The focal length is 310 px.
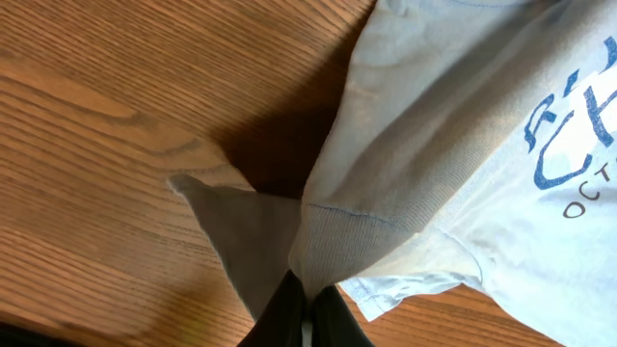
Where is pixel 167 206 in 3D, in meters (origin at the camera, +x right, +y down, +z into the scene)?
(-0.100, 0.023, 0.219)

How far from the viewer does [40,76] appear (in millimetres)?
191

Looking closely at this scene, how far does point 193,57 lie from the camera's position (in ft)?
0.62

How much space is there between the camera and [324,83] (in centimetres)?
19.7

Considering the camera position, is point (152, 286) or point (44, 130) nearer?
point (44, 130)

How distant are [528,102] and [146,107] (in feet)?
0.77

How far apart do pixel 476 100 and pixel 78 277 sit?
30.5 centimetres

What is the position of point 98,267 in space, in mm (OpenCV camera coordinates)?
(-158, 70, 232)

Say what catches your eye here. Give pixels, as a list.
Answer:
- shirt [387,222]

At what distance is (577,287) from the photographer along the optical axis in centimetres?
24.6

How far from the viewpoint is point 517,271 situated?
0.788 ft

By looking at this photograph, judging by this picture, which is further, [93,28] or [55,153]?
[55,153]

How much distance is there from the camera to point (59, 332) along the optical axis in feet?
0.82

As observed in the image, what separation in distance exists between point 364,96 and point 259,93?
66 millimetres

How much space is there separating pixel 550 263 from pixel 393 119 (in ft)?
0.57

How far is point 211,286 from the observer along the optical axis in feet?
0.79

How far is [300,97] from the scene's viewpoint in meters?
0.20
